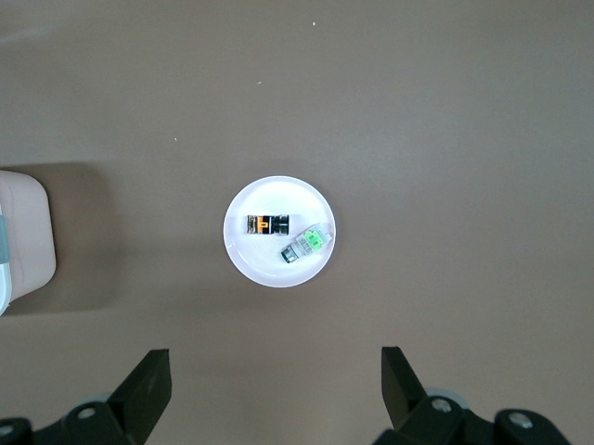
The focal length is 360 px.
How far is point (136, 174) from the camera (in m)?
0.60
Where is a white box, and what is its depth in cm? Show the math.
Position in the image: (25, 227)
Endpoints: (27, 176), (27, 293)
Apparent size = 293 − 176 = 117 px
Actual size ≈ 18.4 cm
Depth = focal length × actual size ÷ apparent size = 360 × 18.4 ÷ 117 = 56.6 cm
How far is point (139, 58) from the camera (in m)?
0.59
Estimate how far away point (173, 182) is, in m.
0.60
